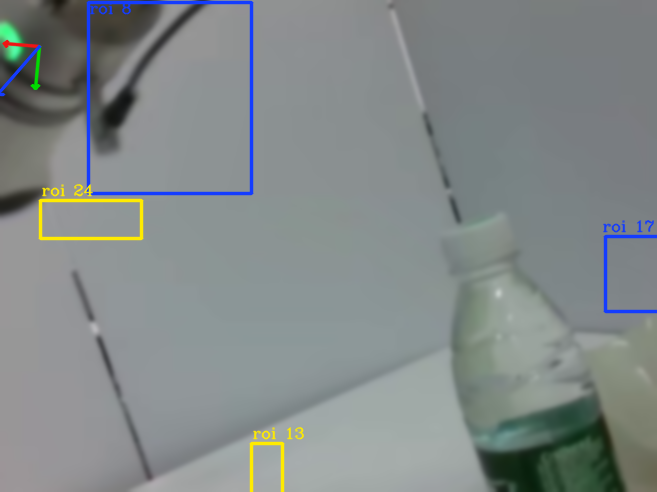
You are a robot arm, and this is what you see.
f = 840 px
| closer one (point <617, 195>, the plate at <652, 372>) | The plate at <652, 372> |
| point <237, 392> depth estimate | 34.1 inches |
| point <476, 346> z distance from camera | 14.3 inches |
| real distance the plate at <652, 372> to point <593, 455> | 8.5 inches |
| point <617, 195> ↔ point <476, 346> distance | 15.9 inches |
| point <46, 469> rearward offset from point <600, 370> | 10.5 inches |
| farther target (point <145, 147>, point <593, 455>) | Point <145, 147> |
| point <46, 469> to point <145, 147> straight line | 12.6 inches |
